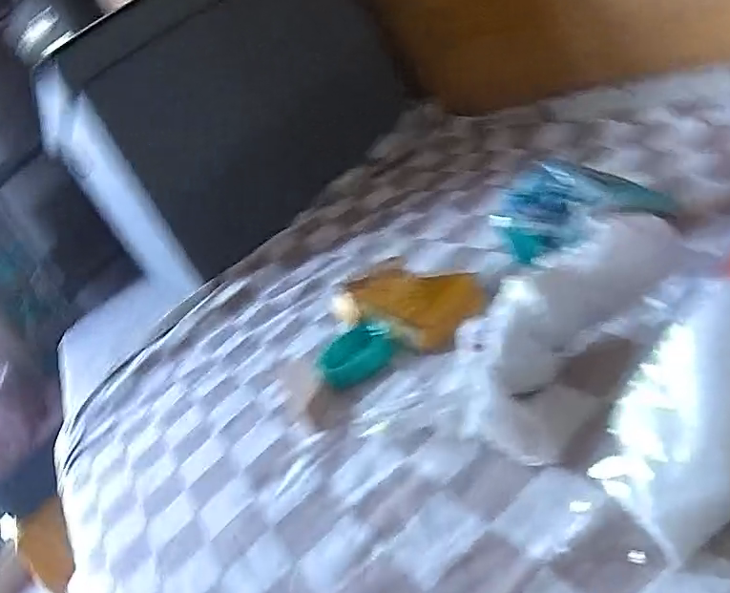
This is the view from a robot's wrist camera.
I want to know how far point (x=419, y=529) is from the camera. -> About 29.1 centimetres
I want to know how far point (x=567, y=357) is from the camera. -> About 33.8 centimetres
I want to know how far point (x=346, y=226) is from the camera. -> About 76.4 centimetres
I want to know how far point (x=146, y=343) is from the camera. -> About 77.0 centimetres
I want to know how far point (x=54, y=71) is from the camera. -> About 70.0 centimetres
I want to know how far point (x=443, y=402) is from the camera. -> About 36.6 centimetres
